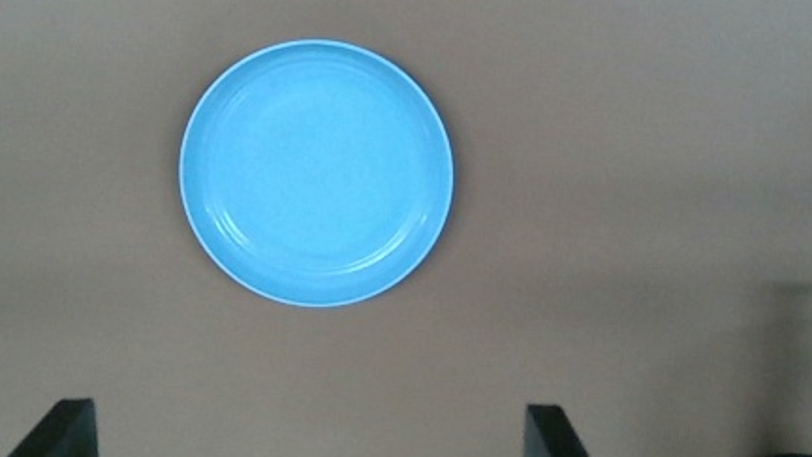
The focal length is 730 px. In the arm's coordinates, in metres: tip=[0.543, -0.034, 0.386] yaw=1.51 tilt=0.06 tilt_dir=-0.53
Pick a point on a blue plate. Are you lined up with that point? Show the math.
Blue plate: pixel (316, 172)
Where the gripper would land: (358, 153)
Gap right in the image ≈ -0.031 m
Gap up in the image ≈ -0.014 m
Image right, in the arm's axes = (cos(yaw), sin(yaw)) = (cos(1.51), sin(1.51)) = (0.061, 0.998)
Image up, in the arm's axes = (-sin(yaw), cos(yaw)) = (-0.998, 0.061)
Move = gap right × image right + gap up × image up = -0.031 × (0.061, 0.998) + (-0.014) × (-0.998, 0.061) = (0.012, -0.032) m
Target = tip + move = (0.543, -0.034) + (0.012, -0.032) = (0.555, -0.066) m
Length of the move = √(0.012² + (-0.032)²) = 0.034 m
Lined up (within 0.02 m)? 0.034 ≥ 0.02, so no
